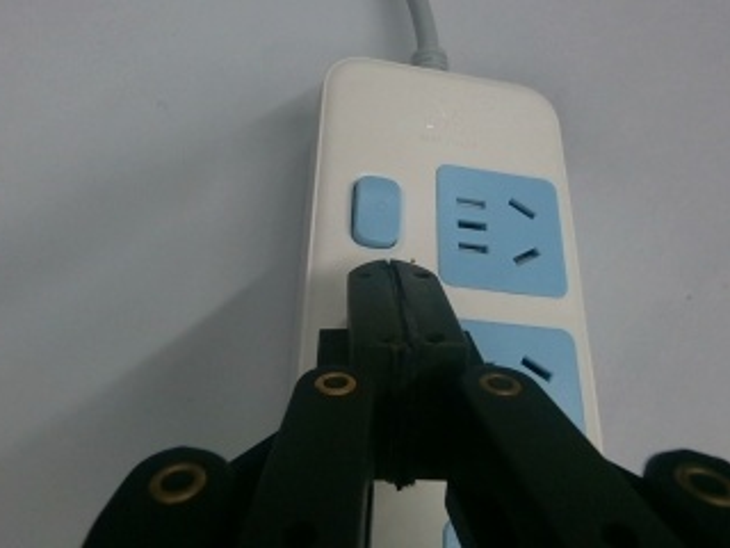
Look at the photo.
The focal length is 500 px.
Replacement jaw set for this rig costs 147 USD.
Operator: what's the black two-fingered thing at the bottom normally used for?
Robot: Gripping and picking up objects
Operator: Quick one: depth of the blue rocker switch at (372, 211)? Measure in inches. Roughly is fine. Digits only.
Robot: 5
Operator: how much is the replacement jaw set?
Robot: 147 USD
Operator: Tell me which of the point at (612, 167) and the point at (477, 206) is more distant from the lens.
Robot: point at (612, 167)
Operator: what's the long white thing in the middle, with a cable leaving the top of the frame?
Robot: It's a power strip.
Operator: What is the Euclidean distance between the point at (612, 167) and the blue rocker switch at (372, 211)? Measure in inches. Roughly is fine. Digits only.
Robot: 4
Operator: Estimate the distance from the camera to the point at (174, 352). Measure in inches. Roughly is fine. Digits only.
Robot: 5
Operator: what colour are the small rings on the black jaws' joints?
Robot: Gold / brass
